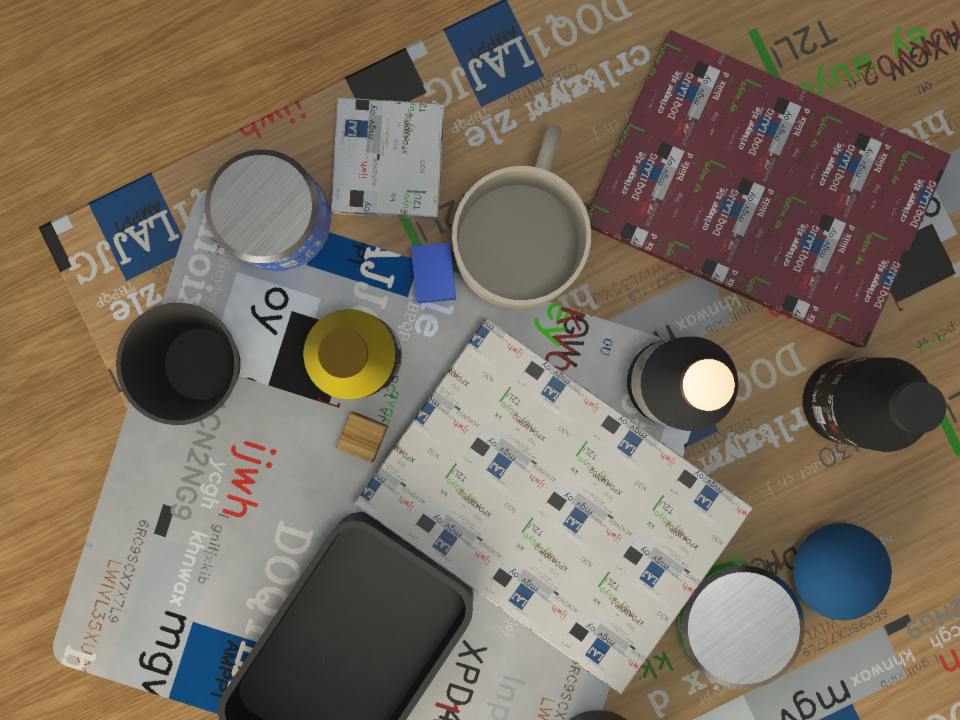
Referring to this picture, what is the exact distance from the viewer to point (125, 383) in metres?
1.242

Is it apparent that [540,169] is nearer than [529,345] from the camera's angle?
Yes

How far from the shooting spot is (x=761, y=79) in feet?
4.319

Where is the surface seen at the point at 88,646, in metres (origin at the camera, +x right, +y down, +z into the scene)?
(-0.276, 0.202, 1.343)

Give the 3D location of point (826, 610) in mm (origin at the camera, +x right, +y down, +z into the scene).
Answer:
(235, 170, 1293)

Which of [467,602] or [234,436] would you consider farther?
[234,436]

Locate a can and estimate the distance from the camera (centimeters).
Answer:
(267, 210), 123.4 centimeters

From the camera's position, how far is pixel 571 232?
1340 mm

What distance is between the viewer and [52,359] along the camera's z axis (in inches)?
78.71

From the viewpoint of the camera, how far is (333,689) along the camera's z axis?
1340 millimetres

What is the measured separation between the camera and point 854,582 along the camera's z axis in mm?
1277

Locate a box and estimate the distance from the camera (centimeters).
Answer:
(553, 505), 128.7 centimeters

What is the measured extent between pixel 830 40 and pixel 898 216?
0.136 metres

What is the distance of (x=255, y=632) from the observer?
1.343 metres

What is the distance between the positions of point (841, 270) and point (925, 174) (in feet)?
0.289

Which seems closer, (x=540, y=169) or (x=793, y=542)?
(x=540, y=169)

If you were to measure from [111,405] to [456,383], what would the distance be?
803 millimetres

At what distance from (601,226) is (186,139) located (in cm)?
80.1

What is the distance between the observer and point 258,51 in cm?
200.1
